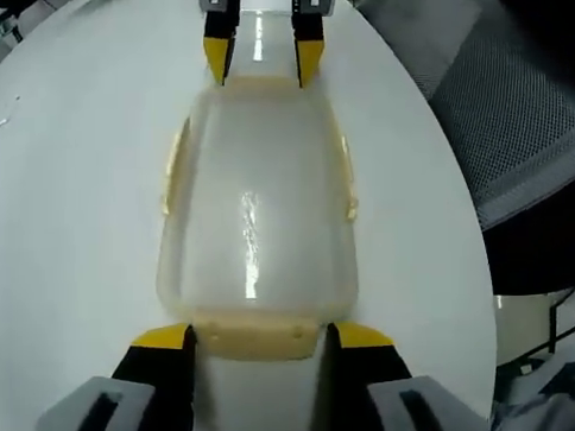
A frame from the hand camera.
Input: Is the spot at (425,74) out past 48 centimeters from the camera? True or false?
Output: false
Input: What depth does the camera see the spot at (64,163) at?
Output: 15.4 centimeters
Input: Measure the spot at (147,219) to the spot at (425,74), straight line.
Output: 35.4 centimeters
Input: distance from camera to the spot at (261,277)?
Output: 13.5 centimeters
